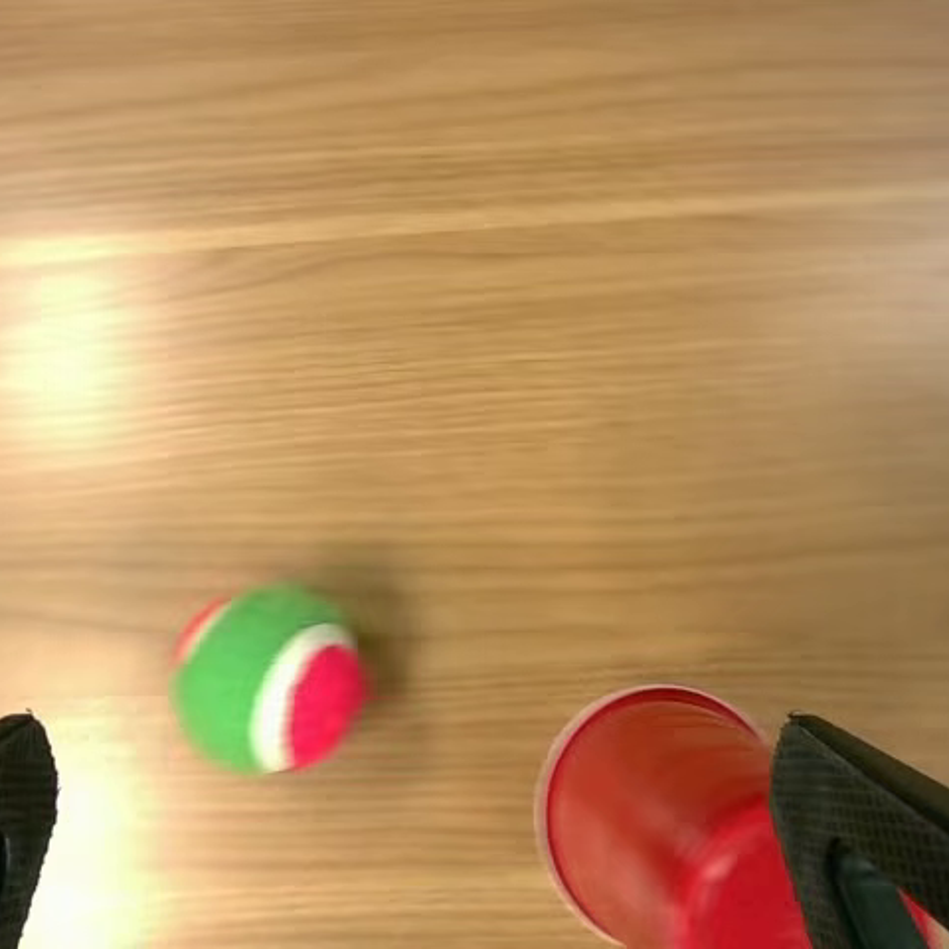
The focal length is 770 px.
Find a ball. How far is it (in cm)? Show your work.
Position in the image: (269, 690)
Edges: (176, 711), (357, 653)
Size in the image = √((357 - 176)² + (711 - 653)²) = 190 px
Real size ≈ 6.4 cm
Depth = focal length · real size / size in the image = 770 · 6.4 / 190 = 25.9 cm
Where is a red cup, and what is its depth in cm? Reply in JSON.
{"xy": [661, 849], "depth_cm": 20.1}
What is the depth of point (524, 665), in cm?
30.4
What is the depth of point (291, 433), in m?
0.32
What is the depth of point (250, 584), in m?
0.31
